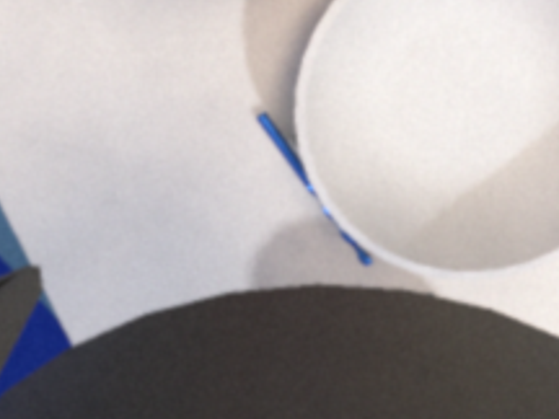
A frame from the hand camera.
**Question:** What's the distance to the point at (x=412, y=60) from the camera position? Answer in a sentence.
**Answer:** The point at (x=412, y=60) sits 233 millimetres from the camera.

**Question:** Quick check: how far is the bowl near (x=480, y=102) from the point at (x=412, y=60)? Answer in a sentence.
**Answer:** The vector from the bowl near (x=480, y=102) to the point at (x=412, y=60) has a length of 27 millimetres.

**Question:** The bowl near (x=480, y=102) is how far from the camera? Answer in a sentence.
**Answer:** The bowl near (x=480, y=102) is at a depth of 236 millimetres.

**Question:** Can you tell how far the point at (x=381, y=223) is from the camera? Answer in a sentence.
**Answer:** From where the picture was taken, the point at (x=381, y=223) is about 235 millimetres away.

